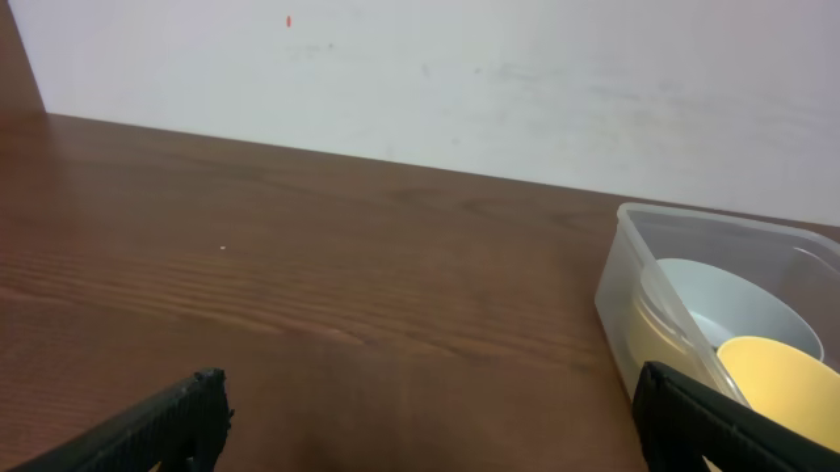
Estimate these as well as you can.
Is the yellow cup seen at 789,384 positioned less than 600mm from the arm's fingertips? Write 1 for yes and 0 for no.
1
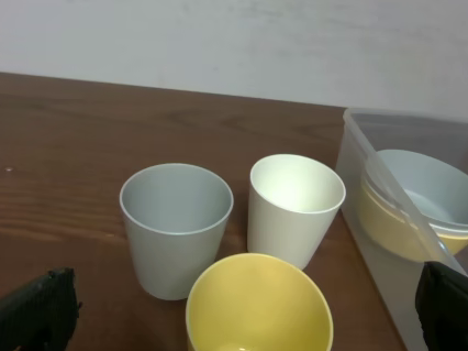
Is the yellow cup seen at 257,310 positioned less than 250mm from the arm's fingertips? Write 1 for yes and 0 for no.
1
